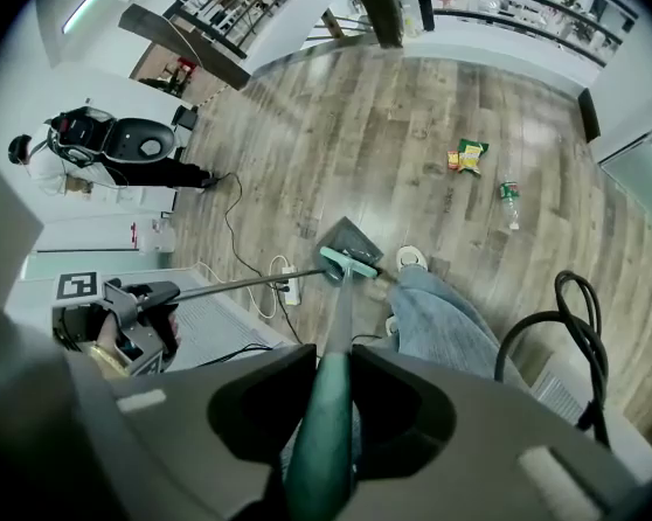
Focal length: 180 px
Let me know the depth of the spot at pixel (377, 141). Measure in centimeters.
Its depth is about 71.3 cm.

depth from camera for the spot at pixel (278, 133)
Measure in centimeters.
100.3 cm.

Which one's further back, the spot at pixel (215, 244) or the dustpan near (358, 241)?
The spot at pixel (215, 244) lies farther out.

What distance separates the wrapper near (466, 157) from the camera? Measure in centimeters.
Depth: 52.7 cm.

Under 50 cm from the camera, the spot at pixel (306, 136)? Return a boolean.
false

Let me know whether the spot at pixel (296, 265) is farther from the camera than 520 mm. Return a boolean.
true

